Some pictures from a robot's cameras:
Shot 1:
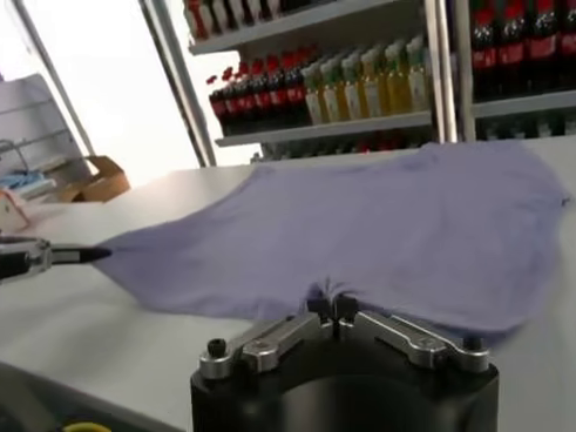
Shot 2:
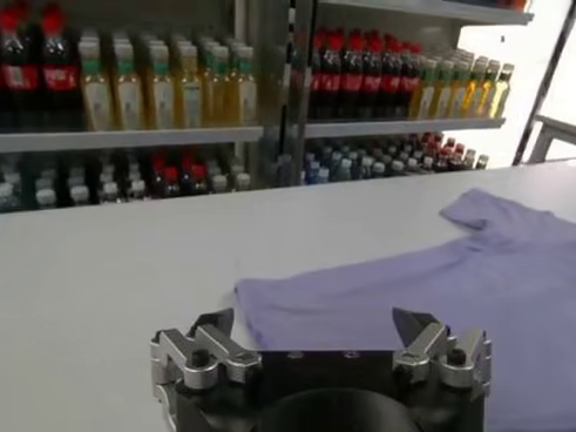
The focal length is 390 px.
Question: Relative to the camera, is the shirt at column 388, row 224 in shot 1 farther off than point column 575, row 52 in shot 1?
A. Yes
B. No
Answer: B.

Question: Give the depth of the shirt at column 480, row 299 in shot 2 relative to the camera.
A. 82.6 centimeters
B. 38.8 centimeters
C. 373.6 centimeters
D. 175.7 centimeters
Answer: B.

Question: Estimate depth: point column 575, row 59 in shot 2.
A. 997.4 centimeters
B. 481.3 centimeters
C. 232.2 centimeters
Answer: C.

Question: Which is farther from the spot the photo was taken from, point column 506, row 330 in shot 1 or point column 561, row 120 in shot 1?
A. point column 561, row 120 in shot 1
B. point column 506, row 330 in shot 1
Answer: A.

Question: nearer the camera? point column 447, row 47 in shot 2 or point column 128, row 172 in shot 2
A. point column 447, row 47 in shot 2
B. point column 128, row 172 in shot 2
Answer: B.

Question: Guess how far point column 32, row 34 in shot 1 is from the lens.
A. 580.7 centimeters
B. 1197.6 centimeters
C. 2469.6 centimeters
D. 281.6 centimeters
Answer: D.

